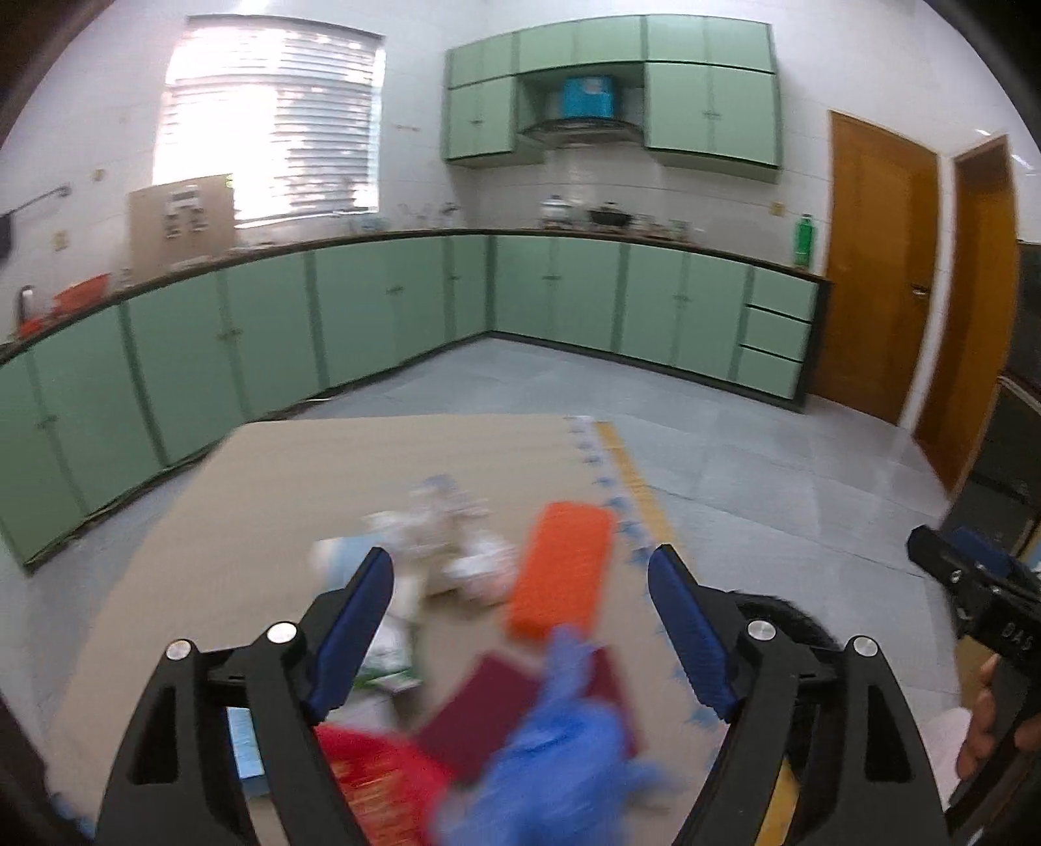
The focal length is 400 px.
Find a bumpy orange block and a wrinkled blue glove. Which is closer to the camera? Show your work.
Bumpy orange block: pixel (563, 570), depth ≈ 27.3 cm
Wrinkled blue glove: pixel (554, 762), depth ≈ 12.3 cm
Comparison: 12.3 < 27.3
Closer to the camera: wrinkled blue glove
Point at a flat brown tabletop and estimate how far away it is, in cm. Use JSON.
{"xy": [274, 495], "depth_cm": 36.6}
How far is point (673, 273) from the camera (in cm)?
192.0
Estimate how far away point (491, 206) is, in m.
2.805
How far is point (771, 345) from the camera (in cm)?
177.3
